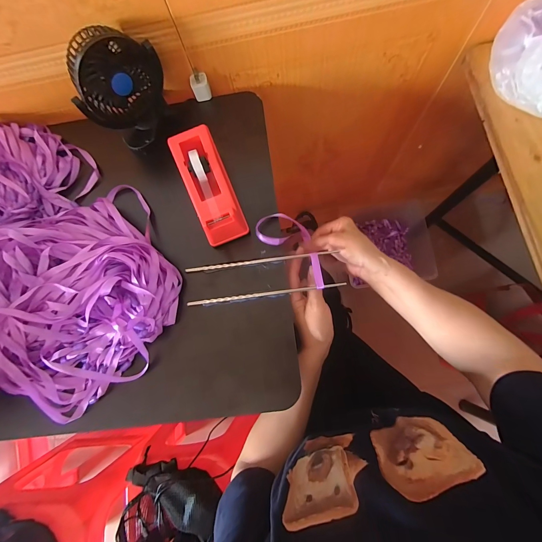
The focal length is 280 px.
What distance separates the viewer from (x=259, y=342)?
37.9 cm

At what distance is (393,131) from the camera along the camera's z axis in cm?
70.7

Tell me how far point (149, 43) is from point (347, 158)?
0.56 m

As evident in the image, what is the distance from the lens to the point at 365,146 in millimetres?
758

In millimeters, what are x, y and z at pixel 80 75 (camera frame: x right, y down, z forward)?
(-234, -240, 346)

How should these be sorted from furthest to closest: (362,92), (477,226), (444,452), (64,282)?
(477,226) > (362,92) > (64,282) > (444,452)

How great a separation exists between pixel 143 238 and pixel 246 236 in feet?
0.48

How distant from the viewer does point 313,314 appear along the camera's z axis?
389 millimetres

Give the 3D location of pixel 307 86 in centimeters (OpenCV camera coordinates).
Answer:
(6.6, -33.4, 51.0)

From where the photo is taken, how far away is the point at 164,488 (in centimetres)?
59.0

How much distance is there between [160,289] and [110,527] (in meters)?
0.76

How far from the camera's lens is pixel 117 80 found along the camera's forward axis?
37.2cm

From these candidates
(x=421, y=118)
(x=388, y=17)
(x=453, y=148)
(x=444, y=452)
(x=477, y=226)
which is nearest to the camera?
(x=444, y=452)

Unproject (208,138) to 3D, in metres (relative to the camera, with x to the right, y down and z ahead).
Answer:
(-0.085, -0.181, 0.382)

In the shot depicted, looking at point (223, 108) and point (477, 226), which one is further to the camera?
point (477, 226)

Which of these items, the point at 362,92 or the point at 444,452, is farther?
the point at 362,92

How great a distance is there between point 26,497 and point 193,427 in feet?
1.71

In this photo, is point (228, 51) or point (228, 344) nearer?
point (228, 344)

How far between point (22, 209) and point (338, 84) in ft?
1.84

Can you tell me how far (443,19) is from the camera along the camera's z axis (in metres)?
0.43

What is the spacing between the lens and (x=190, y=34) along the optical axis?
0.40 m

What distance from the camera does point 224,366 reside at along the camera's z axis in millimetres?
373

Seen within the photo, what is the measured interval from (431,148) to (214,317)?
0.74 m
